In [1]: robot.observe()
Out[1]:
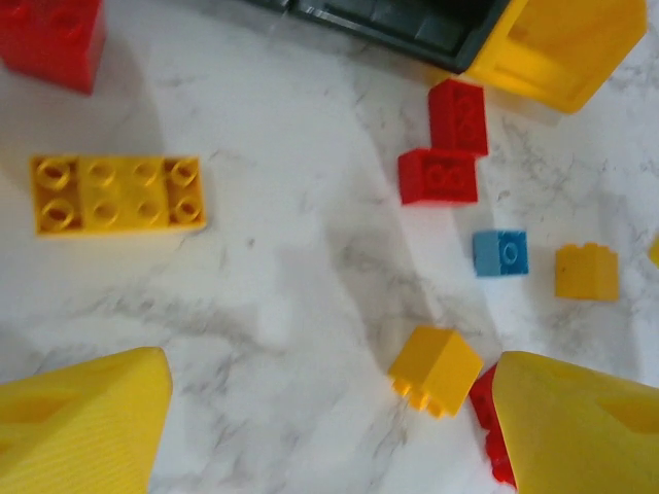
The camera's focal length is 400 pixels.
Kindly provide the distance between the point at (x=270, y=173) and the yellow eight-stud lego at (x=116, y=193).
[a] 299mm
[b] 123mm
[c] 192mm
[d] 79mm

d

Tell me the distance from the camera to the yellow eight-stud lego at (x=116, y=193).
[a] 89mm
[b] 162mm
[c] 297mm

b

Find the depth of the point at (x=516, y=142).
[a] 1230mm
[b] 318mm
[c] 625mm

b

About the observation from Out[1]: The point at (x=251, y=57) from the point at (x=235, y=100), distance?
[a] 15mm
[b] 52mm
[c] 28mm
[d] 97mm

c

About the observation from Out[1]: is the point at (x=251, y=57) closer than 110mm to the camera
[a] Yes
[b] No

b

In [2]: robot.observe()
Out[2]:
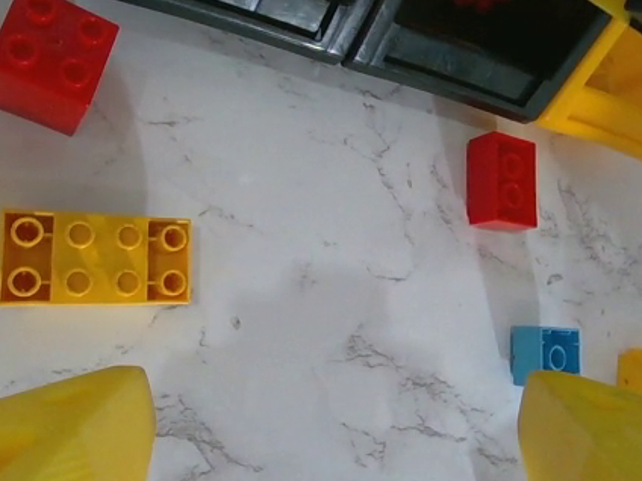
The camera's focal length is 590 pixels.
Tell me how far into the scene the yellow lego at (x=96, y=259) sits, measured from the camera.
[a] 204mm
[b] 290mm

a

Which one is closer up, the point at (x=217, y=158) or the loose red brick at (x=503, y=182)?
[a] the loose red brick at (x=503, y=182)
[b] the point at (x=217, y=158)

b

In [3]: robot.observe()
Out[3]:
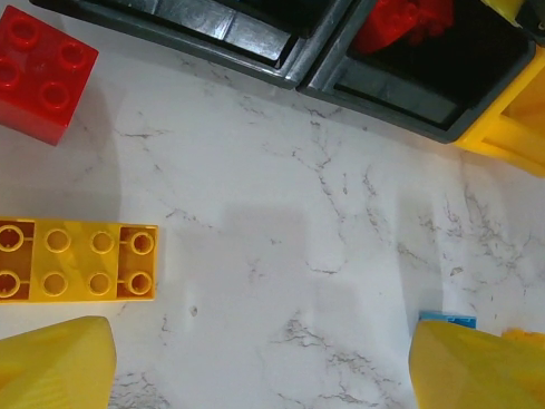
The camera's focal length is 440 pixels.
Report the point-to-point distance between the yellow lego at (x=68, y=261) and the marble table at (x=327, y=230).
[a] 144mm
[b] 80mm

a

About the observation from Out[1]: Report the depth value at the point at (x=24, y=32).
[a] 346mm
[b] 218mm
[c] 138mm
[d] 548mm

c

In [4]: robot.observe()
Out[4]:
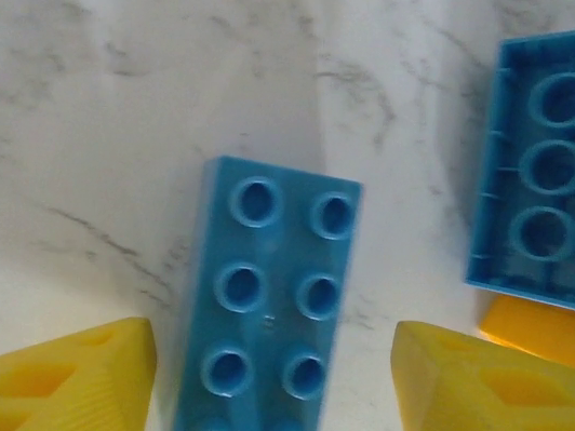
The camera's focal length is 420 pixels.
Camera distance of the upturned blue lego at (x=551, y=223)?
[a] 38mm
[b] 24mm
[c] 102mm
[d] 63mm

c

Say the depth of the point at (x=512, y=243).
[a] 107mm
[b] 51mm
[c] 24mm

a

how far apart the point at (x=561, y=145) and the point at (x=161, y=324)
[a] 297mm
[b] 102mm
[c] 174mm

b

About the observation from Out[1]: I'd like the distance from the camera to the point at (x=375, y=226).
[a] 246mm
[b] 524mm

a

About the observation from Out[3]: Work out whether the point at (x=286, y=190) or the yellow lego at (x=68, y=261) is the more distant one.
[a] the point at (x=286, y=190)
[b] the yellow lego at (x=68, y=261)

a

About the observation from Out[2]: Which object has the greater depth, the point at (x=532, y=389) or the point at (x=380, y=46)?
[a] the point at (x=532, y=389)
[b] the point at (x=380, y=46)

b

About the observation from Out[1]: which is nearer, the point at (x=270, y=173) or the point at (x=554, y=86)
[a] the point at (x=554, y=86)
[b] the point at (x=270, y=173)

b

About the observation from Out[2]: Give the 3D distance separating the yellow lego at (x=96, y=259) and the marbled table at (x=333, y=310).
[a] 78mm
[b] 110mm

b

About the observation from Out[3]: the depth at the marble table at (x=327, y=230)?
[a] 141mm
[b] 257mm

b

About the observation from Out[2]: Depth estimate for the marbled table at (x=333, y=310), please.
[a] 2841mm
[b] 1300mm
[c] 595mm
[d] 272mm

d

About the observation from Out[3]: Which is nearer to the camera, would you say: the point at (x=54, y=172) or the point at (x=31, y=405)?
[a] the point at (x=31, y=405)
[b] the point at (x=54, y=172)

a

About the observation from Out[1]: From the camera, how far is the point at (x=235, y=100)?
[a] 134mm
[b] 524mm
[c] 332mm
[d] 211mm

d

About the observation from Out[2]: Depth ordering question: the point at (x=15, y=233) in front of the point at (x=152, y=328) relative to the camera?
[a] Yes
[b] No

a

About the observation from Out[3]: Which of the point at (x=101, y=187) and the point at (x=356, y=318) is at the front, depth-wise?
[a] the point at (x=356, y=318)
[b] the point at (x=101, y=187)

b

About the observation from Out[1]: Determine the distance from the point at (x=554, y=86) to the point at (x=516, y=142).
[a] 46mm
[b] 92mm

a

